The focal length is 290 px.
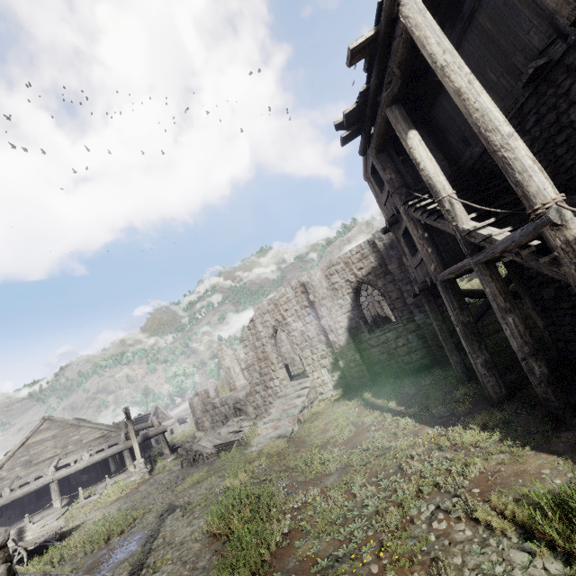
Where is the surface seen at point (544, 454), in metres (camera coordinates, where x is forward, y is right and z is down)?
(5.24, 4.68, 3.02)

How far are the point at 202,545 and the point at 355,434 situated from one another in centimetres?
669

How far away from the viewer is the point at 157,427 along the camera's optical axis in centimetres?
2238

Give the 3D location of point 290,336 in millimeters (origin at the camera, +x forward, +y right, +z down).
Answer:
(19125, 149, 3197)

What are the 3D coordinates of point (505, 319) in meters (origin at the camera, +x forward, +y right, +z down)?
(6.52, 4.92, 0.70)

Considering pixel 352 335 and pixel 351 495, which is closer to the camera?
pixel 351 495

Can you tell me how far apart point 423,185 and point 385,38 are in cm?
443

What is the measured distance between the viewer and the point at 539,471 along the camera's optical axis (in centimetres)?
488

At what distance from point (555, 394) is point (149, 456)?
79.1 ft

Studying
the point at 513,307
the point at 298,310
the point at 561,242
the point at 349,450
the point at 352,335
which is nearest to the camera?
the point at 561,242

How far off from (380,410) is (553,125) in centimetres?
1089

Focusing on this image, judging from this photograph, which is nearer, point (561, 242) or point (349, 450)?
point (561, 242)

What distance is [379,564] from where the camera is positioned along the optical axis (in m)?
4.38

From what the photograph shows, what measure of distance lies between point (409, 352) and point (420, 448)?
8.56 meters

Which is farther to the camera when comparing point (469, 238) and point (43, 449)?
point (43, 449)

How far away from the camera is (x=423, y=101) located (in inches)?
388

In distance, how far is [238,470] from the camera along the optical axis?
1145 cm

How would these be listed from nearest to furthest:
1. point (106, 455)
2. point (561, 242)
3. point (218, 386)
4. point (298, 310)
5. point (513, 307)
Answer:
1. point (561, 242)
2. point (513, 307)
3. point (298, 310)
4. point (106, 455)
5. point (218, 386)

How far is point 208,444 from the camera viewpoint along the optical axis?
17531 mm

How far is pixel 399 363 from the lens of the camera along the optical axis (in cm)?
1560

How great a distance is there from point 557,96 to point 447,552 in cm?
845

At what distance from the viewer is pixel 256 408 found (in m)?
20.6

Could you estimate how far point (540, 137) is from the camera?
6508 mm
